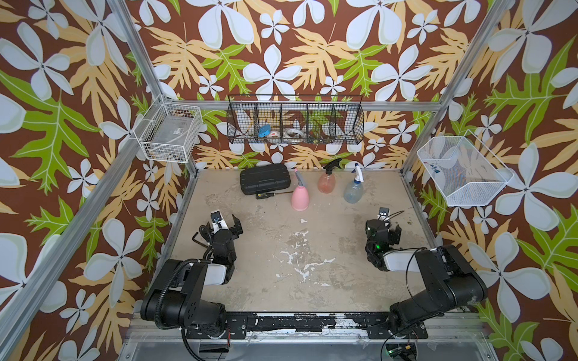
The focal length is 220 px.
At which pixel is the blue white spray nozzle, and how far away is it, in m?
(358, 171), 0.989 m
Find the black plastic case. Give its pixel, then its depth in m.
(262, 178), 1.118 m
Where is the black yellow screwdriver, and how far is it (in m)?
(259, 195), 1.092 m
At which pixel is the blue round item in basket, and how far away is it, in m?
(264, 131), 0.968 m
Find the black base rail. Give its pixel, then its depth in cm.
(226, 327), 75.0 cm
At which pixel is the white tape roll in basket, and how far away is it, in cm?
(292, 133), 100.2 cm
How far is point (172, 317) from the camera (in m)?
0.428
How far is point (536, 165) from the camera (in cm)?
58.9
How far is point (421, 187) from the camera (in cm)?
112.1
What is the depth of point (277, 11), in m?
0.712
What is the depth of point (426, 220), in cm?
109.1
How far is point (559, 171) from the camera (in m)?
0.537
